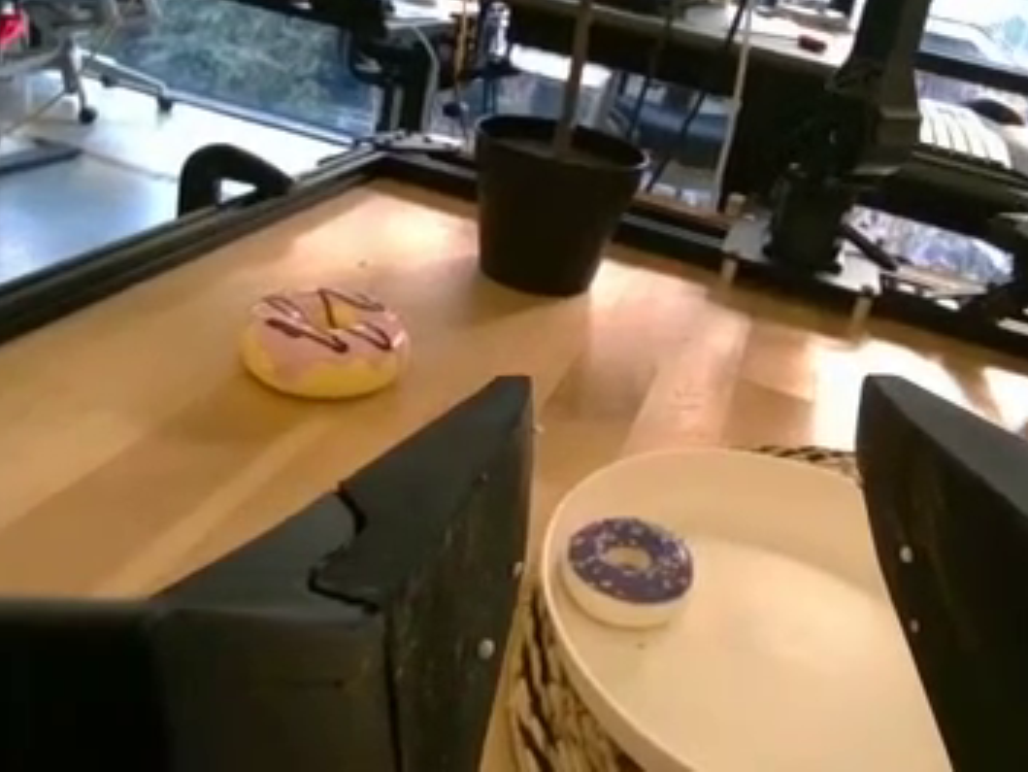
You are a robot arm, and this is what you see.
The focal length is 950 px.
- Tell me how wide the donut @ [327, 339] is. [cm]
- roughly 7.4 centimeters
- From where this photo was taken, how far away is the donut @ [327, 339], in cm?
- roughly 43.5 centimeters
